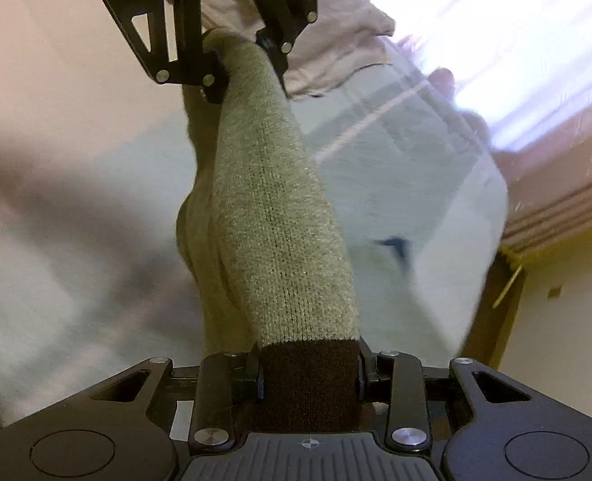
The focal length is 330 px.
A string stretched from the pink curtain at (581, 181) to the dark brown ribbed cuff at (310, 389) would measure 1948 millimetres.
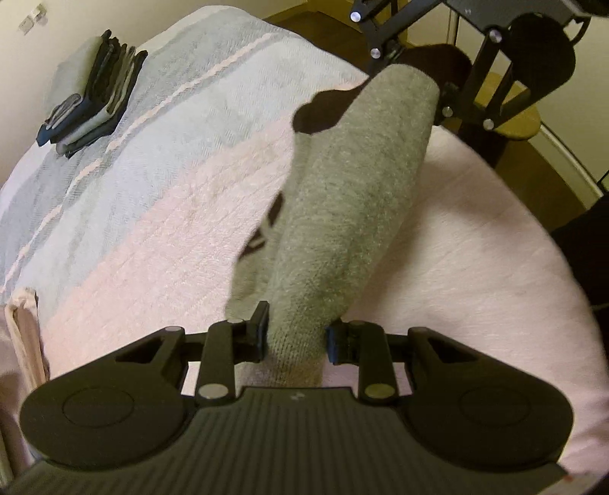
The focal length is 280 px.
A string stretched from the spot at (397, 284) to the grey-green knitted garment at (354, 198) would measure 182 millimetres.
